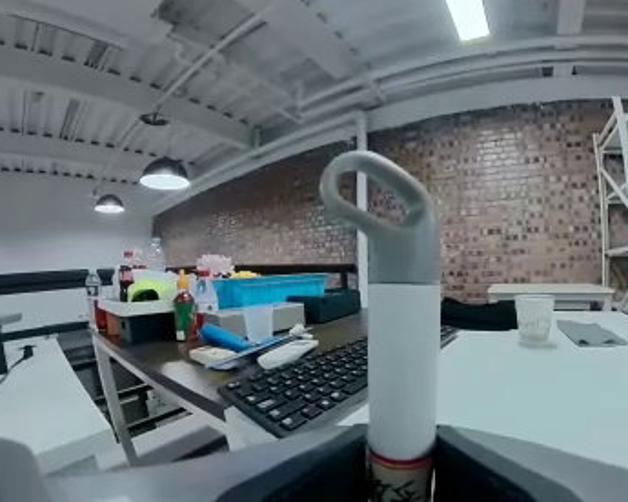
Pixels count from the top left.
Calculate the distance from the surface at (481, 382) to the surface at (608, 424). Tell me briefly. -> About 0.16m apart.
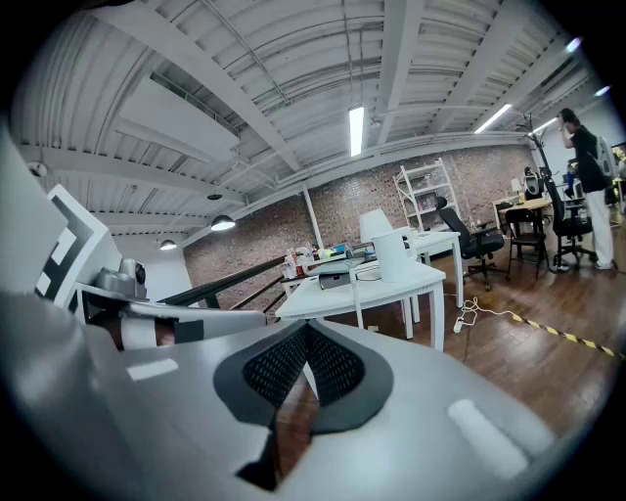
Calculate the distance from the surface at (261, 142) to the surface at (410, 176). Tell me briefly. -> About 3.11m apart.
